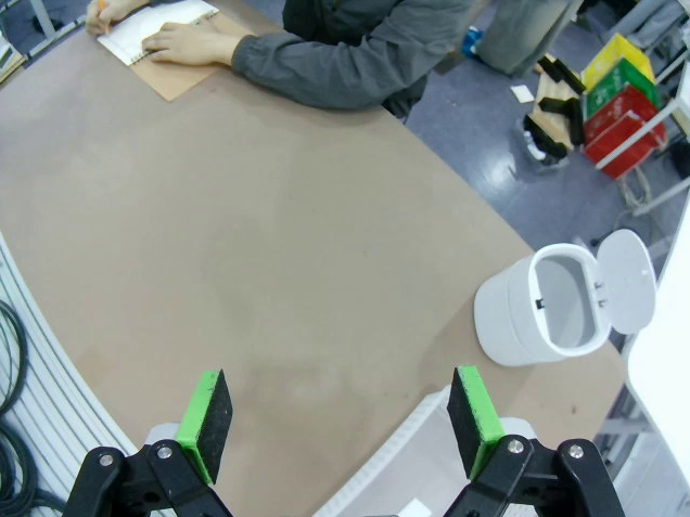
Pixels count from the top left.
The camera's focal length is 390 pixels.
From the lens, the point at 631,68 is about 1.658 m away.
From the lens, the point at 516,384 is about 0.497 m away.
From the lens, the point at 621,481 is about 1.196 m away.
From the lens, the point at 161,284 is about 0.461 m away.
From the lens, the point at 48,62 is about 0.540 m away.
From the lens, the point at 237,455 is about 0.413 m away.
